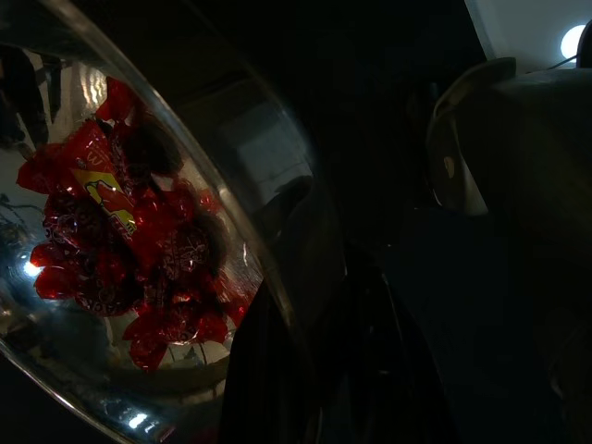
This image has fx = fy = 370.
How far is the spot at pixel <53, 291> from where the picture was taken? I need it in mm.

Looks like 187 millimeters.

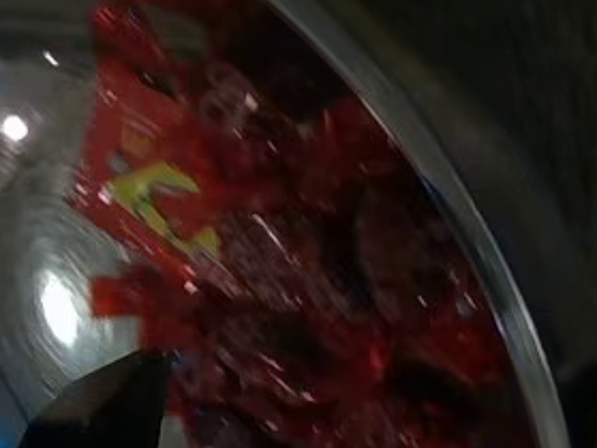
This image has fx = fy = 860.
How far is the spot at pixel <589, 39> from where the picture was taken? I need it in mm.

Looks like 133 millimeters.

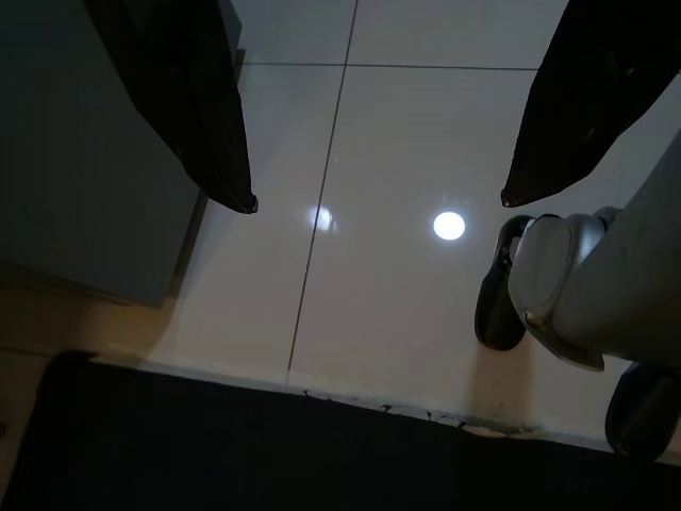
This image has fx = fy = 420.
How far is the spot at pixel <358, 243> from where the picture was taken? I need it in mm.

Looks like 699 millimeters.

